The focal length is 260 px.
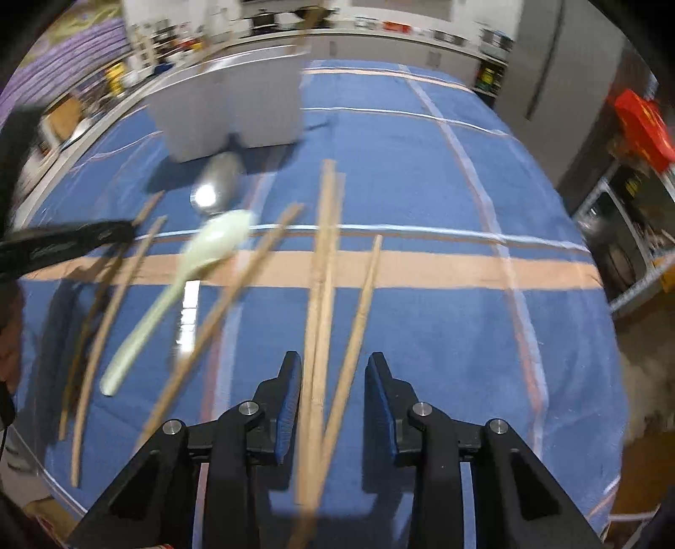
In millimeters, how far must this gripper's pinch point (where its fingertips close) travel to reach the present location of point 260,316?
48

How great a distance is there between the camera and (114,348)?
0.420ft

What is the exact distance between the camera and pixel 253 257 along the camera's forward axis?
0.516 ft

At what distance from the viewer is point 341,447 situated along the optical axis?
0.109 metres

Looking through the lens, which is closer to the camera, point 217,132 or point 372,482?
point 372,482

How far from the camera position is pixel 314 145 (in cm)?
21.5

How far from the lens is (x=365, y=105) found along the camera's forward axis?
26.5 centimetres

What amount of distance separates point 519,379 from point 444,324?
0.060 meters

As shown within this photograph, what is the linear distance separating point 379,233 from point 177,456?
15.9 centimetres

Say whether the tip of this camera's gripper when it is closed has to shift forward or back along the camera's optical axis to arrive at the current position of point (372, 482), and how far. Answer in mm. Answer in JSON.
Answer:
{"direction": "back", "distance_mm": 30}

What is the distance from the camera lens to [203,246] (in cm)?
15.3

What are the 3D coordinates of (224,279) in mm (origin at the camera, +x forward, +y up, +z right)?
(151, 8, -68)

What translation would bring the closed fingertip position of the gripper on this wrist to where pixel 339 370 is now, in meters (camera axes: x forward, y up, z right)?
(-0.003, -0.003, 0.002)

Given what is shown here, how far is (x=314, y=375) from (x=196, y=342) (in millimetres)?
71

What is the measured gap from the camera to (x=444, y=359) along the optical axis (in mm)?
127

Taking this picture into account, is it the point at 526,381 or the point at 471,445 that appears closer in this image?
the point at 471,445

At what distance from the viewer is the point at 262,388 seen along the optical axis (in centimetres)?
8.9

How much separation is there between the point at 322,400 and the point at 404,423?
5.4 cm

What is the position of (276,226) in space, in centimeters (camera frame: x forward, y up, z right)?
(16.9, 4.5, -3.9)

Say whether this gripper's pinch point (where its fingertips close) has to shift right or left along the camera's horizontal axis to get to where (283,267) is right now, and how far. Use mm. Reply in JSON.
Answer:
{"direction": "left", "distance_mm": 31}

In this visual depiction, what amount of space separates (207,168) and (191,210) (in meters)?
0.039

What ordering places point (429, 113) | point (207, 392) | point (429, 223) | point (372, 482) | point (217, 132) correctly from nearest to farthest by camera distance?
point (372, 482) < point (207, 392) < point (429, 223) < point (217, 132) < point (429, 113)

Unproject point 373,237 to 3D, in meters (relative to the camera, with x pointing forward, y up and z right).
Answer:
(0.164, 0.035, 0.026)

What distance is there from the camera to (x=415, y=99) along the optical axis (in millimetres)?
286

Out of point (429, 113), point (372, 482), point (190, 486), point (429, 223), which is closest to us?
point (190, 486)

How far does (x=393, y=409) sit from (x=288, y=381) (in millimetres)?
41
